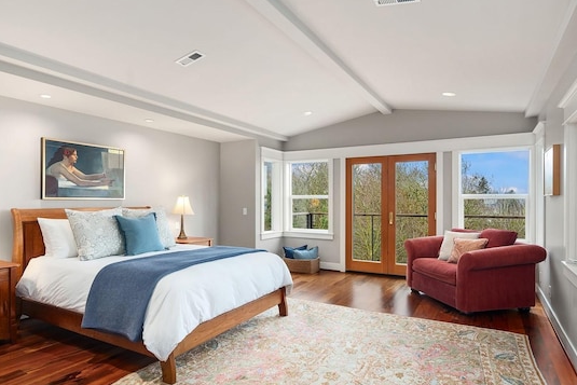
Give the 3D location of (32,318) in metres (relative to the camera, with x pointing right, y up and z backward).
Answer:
(-2.49, -1.23, -3.67)

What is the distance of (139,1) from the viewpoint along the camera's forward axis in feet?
8.30

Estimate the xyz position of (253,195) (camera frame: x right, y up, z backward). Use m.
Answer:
(-0.55, -0.05, -5.99)

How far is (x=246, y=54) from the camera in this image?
3462 millimetres

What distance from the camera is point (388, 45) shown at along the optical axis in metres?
3.28

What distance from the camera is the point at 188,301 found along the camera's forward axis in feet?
8.43

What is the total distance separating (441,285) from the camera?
163 inches

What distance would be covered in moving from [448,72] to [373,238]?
2.92 metres

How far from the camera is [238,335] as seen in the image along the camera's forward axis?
3.28 m

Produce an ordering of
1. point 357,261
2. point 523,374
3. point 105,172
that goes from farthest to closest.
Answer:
point 357,261
point 105,172
point 523,374

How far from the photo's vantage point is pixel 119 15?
2639 mm

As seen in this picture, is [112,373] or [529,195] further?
[529,195]

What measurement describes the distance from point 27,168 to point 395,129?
4758mm

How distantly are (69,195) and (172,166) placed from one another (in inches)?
59.8

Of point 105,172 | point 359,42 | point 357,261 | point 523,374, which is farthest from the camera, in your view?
point 357,261

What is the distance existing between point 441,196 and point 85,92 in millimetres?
4591

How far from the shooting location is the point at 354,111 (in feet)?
19.0

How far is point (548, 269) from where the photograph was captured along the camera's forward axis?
3.97 m

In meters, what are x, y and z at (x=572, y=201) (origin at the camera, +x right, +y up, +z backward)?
(2.20, -0.07, -2.90)

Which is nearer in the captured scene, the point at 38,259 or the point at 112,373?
the point at 112,373

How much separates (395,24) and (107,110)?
10.2 ft

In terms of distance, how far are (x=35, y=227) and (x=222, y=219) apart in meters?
2.93

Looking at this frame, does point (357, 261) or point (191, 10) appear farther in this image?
point (357, 261)
